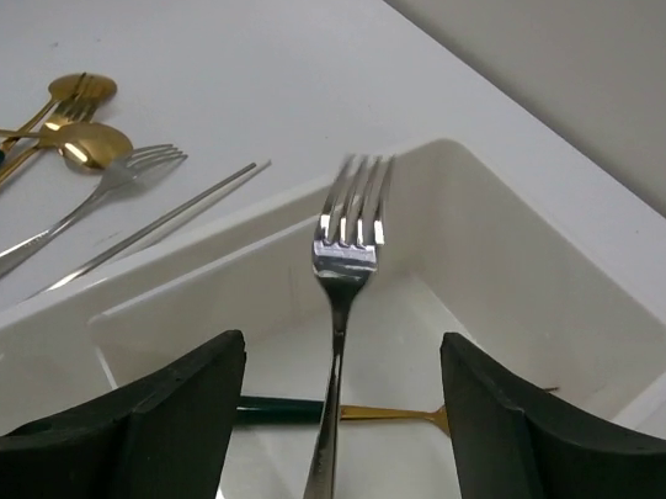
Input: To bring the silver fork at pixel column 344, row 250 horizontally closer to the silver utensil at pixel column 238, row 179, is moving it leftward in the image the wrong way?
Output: no
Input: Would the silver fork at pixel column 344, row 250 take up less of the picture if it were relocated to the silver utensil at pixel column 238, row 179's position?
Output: yes
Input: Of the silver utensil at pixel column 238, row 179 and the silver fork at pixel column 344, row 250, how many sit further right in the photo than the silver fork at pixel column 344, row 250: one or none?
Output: none
